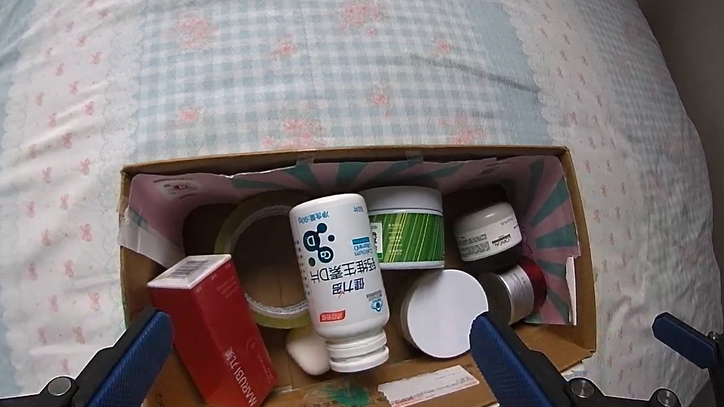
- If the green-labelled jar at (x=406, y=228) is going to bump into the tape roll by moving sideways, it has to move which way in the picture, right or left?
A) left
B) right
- A) left
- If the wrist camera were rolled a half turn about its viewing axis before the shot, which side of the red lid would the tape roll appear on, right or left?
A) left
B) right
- B) right
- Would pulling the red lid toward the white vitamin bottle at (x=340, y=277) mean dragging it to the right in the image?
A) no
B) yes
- A) no
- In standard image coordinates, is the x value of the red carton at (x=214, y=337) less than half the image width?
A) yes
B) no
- A) yes
